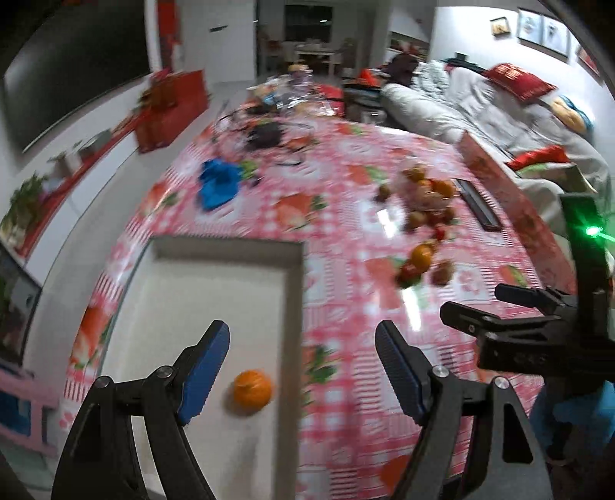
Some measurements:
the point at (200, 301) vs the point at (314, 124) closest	The point at (200, 301)
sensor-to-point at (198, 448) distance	6 inches
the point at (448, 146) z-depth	23 inches
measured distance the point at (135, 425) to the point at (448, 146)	37 inches
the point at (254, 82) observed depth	129 inches
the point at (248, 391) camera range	7 inches
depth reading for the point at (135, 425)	6 inches
